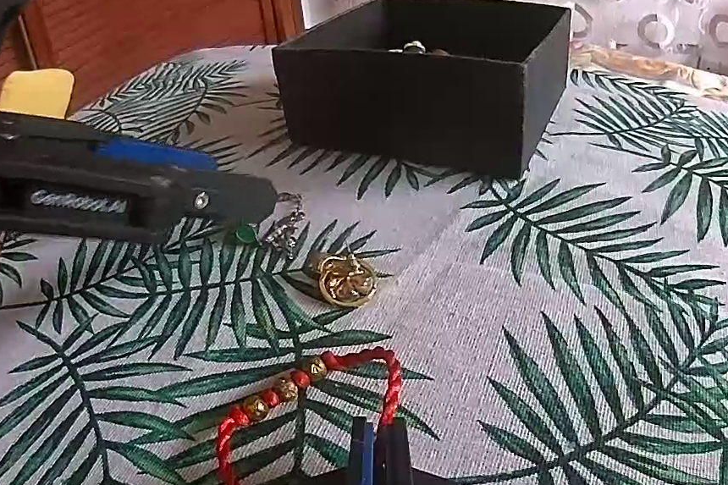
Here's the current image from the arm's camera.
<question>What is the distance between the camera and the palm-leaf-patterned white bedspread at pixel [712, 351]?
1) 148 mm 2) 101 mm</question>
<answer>1</answer>
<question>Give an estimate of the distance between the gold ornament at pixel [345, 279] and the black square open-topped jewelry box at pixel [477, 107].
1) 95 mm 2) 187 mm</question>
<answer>1</answer>
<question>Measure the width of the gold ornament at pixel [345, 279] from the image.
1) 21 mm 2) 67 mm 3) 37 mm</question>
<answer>1</answer>
